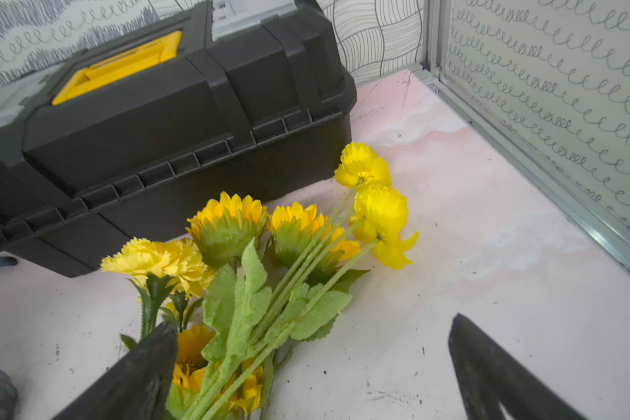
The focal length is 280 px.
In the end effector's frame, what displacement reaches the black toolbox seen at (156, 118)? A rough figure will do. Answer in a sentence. It needs 14 cm left, 2 cm up and 18 cm forward.
